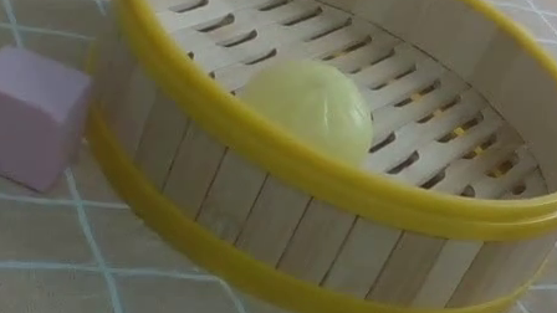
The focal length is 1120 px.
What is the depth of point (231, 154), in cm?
40.2
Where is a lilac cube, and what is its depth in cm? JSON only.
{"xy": [29, 99], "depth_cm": 40.4}
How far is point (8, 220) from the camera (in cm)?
40.9
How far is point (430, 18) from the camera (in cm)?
56.4
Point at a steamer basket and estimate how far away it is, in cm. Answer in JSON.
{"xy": [399, 245], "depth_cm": 41.2}
